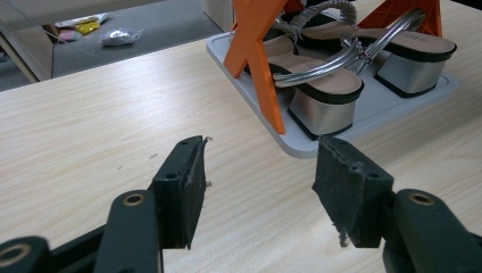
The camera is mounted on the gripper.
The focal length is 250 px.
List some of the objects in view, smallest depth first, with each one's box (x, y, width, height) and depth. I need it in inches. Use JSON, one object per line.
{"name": "silver sandal", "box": [264, 24, 100, 115], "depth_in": 8.2}
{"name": "orange plastic rack", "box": [224, 0, 80, 134], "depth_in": 8.3}
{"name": "silver sandal", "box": [284, 0, 173, 98], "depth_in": 10.0}
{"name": "gray plastic tray", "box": [207, 33, 251, 125], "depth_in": 10.8}
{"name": "clear plastic bag", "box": [99, 27, 43, 20], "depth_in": 68.8}
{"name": "yellow packet", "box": [76, 22, 24, 13], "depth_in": 75.3}

